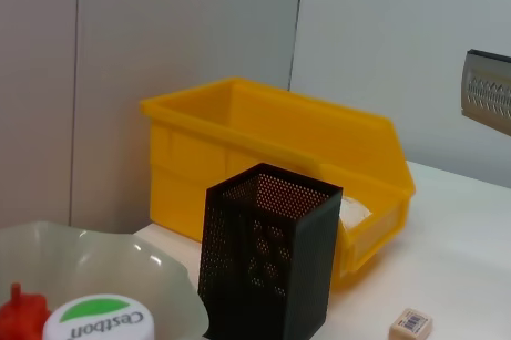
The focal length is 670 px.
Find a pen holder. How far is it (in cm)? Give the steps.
Location: (264, 264)
Edges: (201, 248), (333, 260)
Size in pixels = sqrt((333 - 201)^2 + (260 - 248)^2) = 133 px
Actual size: about 9.5 cm
Depth = focal length * actual size / size in pixels = 670 * 9.5 / 133 = 47.9 cm
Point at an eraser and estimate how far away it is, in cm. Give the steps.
Location: (409, 323)
Edges: (392, 324), (431, 324)
Size in pixels = 431 - 392 = 39 px
Actual size: about 3.0 cm
Depth = focal length * actual size / size in pixels = 670 * 3.0 / 39 = 51.5 cm
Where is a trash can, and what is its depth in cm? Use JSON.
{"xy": [279, 163], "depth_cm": 53.0}
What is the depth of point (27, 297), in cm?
38.5
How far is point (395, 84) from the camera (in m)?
0.90
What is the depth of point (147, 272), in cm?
47.6
